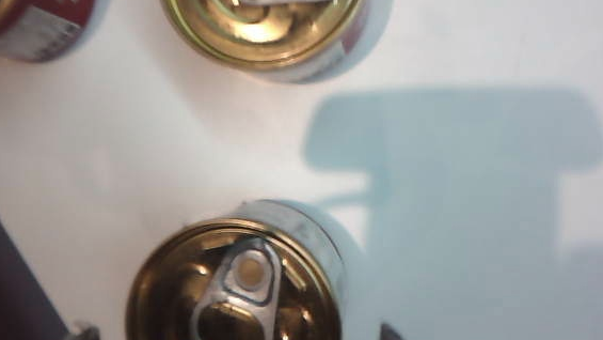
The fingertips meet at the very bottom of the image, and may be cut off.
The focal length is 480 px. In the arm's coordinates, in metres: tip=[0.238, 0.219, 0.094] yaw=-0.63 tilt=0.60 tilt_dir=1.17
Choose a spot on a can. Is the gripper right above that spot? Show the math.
Can: pixel (235, 312)
Where the gripper would land: (267, 297)
Offset right in the picture ≈ -0.008 m
Offset up in the picture ≈ -0.004 m
Picture right, in the arm's axes = (cos(yaw), sin(yaw)) = (cos(-0.63), sin(-0.63)) = (0.808, -0.589)
Picture up, in the arm's axes = (-sin(yaw), cos(yaw)) = (0.589, 0.808)
Move = offset right × picture right + offset up × picture up = -0.008 × (0.808, -0.589) + (-0.004) × (0.589, 0.808) = (-0.009, 0.001) m
New position = tip + move = (0.238, 0.219) + (-0.009, 0.001) = (0.229, 0.220) m
Length of the move = √((-0.009)² + 0.001²) = 0.009 m
Lined up (within 0.02 m)? 0.009 < 0.02, so yes
